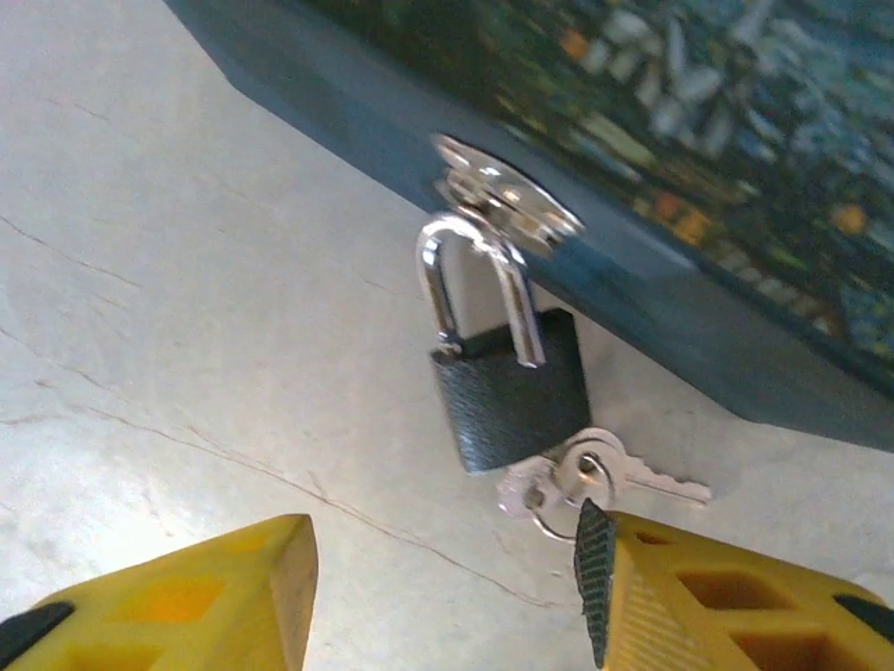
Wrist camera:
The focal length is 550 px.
### If a robot sorting these two by position mixed up its rule and ordered them right-to-left instead of left-to-right, which comes first, the key located at <657, 484> or the small dark padlock located at <510, 399>?
The key.

### Looking through the wrist camera, on which side of the gripper would you find the key located at <657, 484>: right or left?
Right.

